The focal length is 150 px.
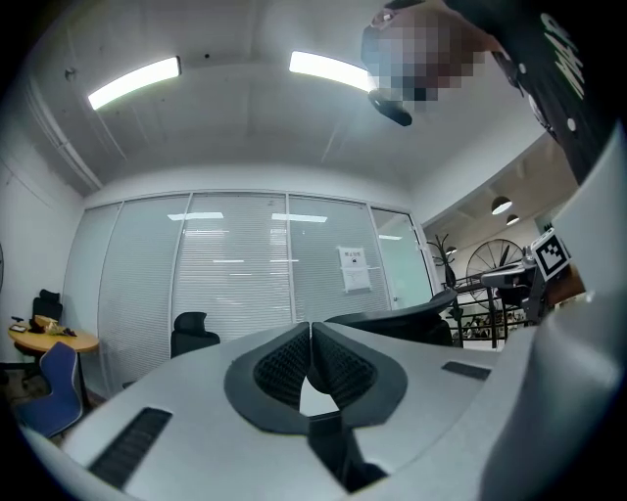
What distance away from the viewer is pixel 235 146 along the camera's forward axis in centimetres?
154.4

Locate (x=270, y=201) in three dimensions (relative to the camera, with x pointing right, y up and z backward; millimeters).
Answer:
(-437, 495, -1417)

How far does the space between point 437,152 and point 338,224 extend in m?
2.316

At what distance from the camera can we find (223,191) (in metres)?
1.271

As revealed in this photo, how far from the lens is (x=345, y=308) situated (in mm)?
1270

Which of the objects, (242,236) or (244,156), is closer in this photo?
(242,236)

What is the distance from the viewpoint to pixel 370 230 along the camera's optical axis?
5.437ft

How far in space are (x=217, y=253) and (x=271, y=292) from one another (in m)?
0.568

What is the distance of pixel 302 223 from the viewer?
142.9 cm

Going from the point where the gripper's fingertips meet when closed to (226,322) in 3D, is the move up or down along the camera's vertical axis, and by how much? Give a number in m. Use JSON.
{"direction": "down", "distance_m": 0.503}

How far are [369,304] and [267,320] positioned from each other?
950 mm

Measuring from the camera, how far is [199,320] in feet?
2.748

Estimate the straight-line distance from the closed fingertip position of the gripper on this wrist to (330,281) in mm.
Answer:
1240

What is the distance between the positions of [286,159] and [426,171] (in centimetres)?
235.2

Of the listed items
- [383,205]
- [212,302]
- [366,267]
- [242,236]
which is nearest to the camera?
[212,302]

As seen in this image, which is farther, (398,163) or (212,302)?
(398,163)

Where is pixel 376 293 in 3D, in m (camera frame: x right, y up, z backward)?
(0.637, -0.441, -1.414)

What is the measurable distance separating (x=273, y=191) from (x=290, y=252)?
2.238 ft

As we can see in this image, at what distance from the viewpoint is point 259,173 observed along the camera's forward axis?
1.499m

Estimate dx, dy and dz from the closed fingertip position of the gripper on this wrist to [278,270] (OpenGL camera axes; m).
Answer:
(-0.309, -0.121, -1.113)

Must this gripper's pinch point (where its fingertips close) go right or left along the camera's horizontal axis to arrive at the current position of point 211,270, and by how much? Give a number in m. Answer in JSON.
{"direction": "left", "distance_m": 0.849}

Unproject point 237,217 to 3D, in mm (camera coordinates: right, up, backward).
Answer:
(-710, 300, -1264)

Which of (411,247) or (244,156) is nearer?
(244,156)

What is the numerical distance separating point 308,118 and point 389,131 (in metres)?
1.192

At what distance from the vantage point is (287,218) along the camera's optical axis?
4.609ft

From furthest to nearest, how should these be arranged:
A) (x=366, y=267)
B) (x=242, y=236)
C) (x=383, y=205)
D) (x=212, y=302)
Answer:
1. (x=383, y=205)
2. (x=366, y=267)
3. (x=242, y=236)
4. (x=212, y=302)

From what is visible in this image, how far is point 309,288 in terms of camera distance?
124.4 centimetres
